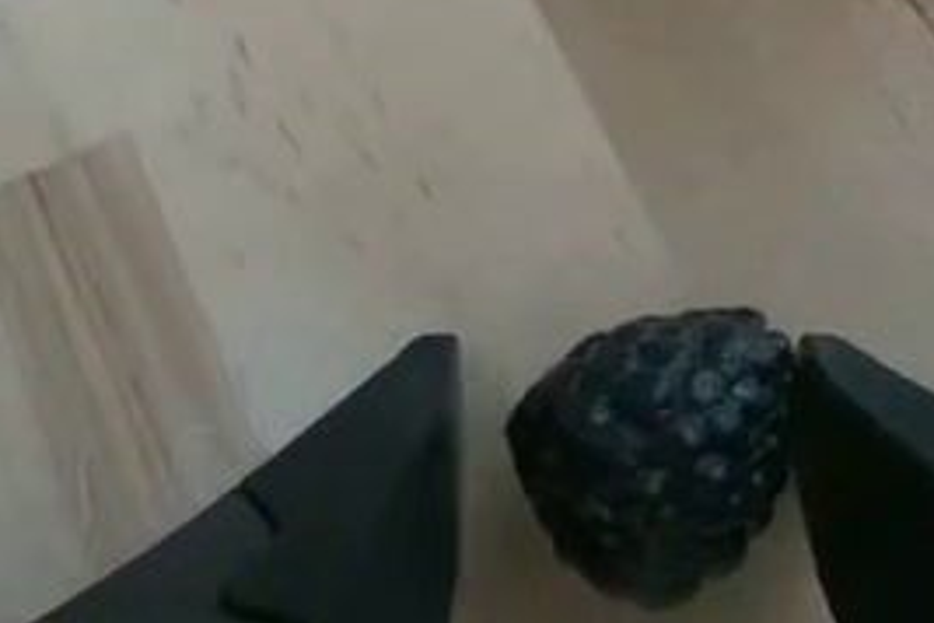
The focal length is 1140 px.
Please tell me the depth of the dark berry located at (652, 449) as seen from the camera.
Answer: 10 centimetres
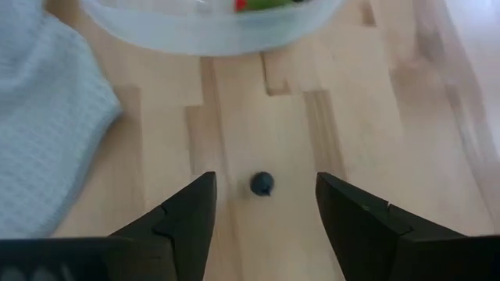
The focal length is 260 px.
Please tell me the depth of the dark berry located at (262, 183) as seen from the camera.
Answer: 16 centimetres
